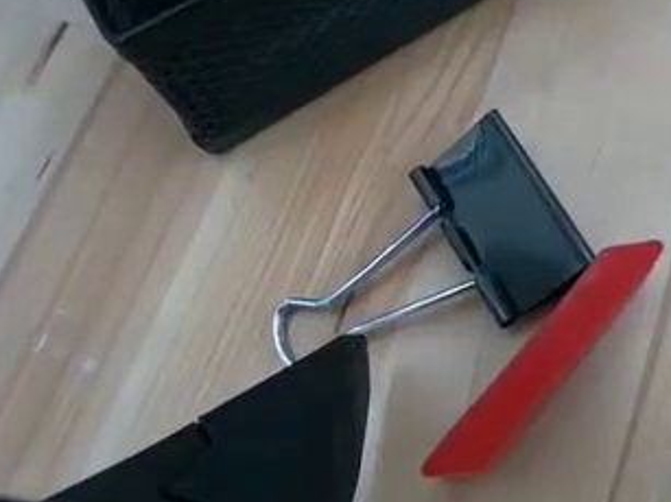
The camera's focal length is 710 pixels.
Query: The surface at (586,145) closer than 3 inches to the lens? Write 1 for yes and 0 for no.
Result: 0
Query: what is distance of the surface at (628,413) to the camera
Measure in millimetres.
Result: 115 millimetres.
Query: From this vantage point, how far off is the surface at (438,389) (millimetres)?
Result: Depth: 124 millimetres.
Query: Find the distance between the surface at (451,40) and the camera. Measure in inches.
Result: Its depth is about 5.8 inches.
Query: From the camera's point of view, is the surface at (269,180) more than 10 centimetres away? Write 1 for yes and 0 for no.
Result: 1
